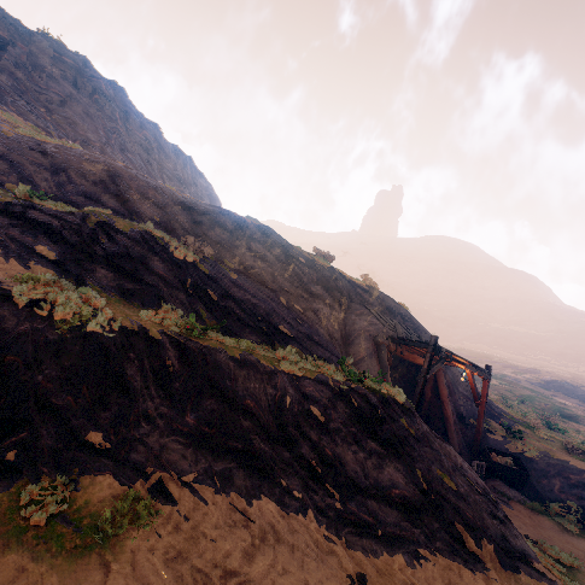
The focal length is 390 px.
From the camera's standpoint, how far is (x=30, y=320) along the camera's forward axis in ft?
18.3

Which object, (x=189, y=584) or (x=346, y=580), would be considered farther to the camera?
(x=346, y=580)

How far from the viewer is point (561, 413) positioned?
42250mm

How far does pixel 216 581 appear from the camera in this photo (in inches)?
167

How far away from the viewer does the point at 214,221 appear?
15.7 metres

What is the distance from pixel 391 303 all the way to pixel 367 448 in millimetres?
15169

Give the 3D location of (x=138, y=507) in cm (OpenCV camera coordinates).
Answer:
(-179, 246, 455)

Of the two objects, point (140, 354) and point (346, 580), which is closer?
point (346, 580)

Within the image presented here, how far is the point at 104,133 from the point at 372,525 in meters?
32.1

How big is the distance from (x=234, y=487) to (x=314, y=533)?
4.32 ft

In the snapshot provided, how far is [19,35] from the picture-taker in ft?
89.8

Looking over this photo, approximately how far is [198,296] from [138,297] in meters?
1.90

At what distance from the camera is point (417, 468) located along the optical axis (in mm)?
8235

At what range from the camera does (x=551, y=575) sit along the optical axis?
7.90 metres

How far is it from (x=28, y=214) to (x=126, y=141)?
26409 mm

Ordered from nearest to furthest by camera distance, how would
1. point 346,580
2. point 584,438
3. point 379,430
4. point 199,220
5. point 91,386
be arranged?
1. point 346,580
2. point 91,386
3. point 379,430
4. point 199,220
5. point 584,438

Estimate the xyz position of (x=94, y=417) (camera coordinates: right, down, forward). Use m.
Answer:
(-2.82, 1.76, 5.50)

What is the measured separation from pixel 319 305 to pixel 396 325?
15.1 feet

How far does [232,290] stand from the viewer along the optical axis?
1198 centimetres

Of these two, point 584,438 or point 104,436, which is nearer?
point 104,436

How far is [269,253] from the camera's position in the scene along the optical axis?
1656 cm

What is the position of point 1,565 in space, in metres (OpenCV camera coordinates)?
(-2.62, 2.44, 3.54)

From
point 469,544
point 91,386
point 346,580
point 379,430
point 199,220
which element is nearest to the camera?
point 346,580
